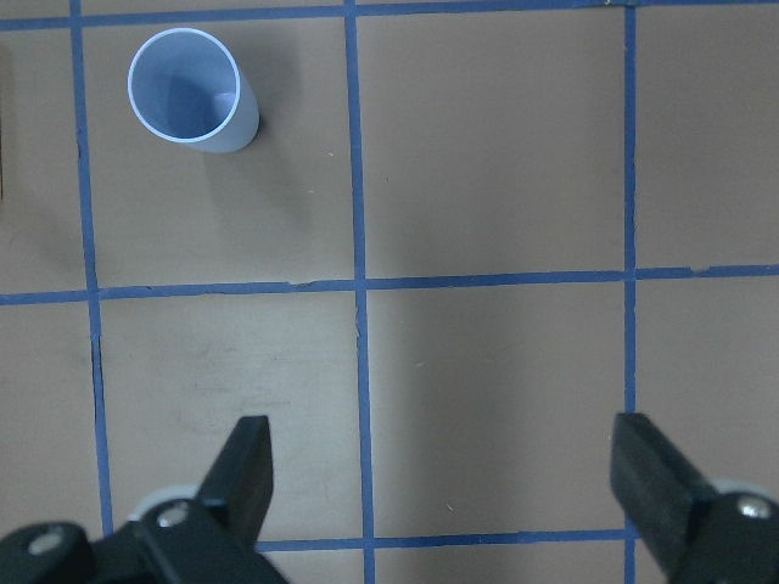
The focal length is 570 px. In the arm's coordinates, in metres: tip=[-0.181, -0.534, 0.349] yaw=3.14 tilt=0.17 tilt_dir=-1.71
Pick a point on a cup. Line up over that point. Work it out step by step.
Cup: at (192, 97)
Going straight down, the gripper lands at: (413, 318)
Gap right in the image ≈ -0.182 m
Gap up in the image ≈ 0.192 m
Image right, in the arm's axes = (cos(yaw), sin(yaw)) = (cos(3.14), sin(3.14)) = (-1.000, 0.002)
Image up, in the arm's axes = (-sin(yaw), cos(yaw)) = (-0.002, -1.000)
Move = gap right × image right + gap up × image up = -0.182 × (-1.000, 0.002) + 0.192 × (-0.002, -1.000) = (0.182, -0.192) m
New position = tip + move = (-0.181, -0.534) + (0.182, -0.192) = (0.001, -0.726) m
Length of the move = √(0.182² + (-0.192)²) = 0.265 m
Lined up to begin with (within 0.02 m)? 0.265 ≥ 0.02, so no
